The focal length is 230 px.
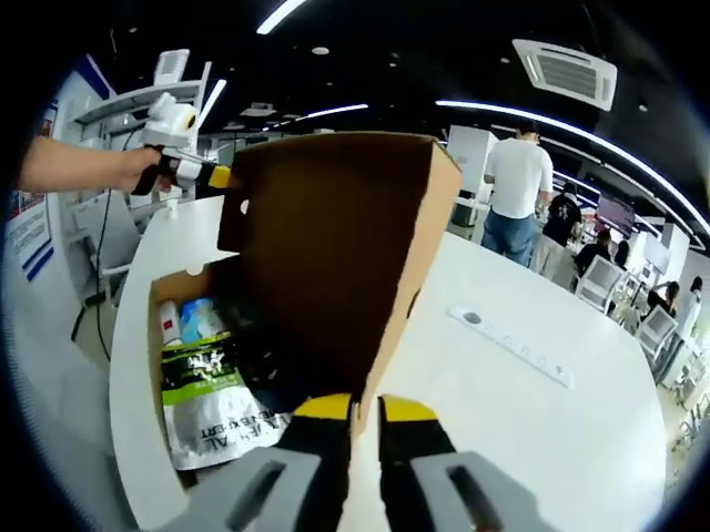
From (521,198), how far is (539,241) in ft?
4.450

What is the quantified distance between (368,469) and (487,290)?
0.510m

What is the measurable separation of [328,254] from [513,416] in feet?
0.992

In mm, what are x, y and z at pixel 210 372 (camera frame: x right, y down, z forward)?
(-136, 77, 163)

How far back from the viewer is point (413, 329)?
374 millimetres

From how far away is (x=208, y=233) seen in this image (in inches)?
25.22

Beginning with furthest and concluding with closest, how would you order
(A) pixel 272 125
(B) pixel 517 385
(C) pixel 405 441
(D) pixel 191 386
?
(A) pixel 272 125, (B) pixel 517 385, (D) pixel 191 386, (C) pixel 405 441

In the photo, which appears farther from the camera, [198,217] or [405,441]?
[198,217]

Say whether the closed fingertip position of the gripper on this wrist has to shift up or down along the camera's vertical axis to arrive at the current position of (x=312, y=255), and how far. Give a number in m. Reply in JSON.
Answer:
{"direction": "up", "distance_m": 0.083}

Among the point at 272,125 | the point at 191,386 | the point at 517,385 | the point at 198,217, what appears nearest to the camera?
the point at 191,386

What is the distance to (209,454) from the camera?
0.091 m

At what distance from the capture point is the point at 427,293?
1.593ft

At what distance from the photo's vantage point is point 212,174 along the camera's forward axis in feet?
0.724

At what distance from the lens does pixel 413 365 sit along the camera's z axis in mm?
304

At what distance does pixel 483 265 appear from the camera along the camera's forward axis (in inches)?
27.81

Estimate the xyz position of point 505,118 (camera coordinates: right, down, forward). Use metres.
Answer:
(2.812, -3.369, 3.123)

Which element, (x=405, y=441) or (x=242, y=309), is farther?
(x=242, y=309)

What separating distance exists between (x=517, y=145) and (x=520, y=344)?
1.399m

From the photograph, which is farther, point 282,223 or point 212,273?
point 212,273

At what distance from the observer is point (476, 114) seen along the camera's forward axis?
351.7 centimetres

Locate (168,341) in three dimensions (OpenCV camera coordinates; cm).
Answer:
(-23.6, 6.7, 20.2)

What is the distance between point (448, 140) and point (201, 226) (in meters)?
5.656

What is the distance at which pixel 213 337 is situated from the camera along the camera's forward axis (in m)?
0.220

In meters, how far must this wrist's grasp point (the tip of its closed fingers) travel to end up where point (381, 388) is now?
0.152

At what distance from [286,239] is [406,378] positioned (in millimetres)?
221

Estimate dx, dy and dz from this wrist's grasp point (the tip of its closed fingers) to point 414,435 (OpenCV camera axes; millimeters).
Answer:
(7, -1, -57)

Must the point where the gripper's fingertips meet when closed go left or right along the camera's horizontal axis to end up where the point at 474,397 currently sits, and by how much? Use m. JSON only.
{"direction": "right", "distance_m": 0.133}
